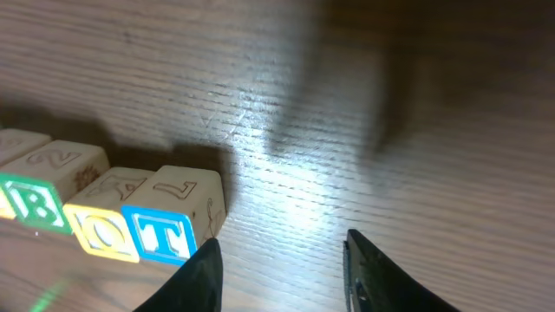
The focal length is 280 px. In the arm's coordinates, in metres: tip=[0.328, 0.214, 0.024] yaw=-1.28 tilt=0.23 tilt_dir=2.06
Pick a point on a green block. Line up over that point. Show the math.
Green block: pixel (31, 194)
Going straight down, the gripper lands at: (292, 197)
Gap right in the image ≈ -0.102 m
Gap up in the image ≈ 0.008 m
Image right, in the arm's axes = (cos(yaw), sin(yaw)) = (cos(-1.28), sin(-1.28)) = (0.287, -0.958)
Image up, in the arm's axes = (-sin(yaw), cos(yaw)) = (0.958, 0.287)
Move = gap right × image right + gap up × image up = -0.102 × (0.287, -0.958) + 0.008 × (0.958, 0.287) = (-0.022, 0.100) m
New position = tip + move = (0.328, 0.214) + (-0.022, 0.100) = (0.306, 0.314) m
Length of the move = √((-0.022)² + 0.100²) = 0.102 m
Lined up before moving (within 0.02 m)? 0.102 ≥ 0.02, so no
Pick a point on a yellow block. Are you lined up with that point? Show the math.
Yellow block: pixel (99, 225)
Going straight down, the gripper lands at: (292, 197)
Gap right in the image ≈ -0.074 m
Gap up in the image ≈ -0.004 m
Image right, in the arm's axes = (cos(yaw), sin(yaw)) = (cos(-1.28), sin(-1.28)) = (0.287, -0.958)
Image up, in the arm's axes = (-sin(yaw), cos(yaw)) = (0.958, 0.287)
Move = gap right × image right + gap up × image up = -0.074 × (0.287, -0.958) + (-0.004) × (0.958, 0.287) = (-0.025, 0.070) m
New position = tip + move = (0.328, 0.214) + (-0.025, 0.070) = (0.303, 0.284) m
Length of the move = √((-0.025)² + 0.070²) = 0.074 m
Lined up (within 0.02 m)? 0.074 ≥ 0.02, so no
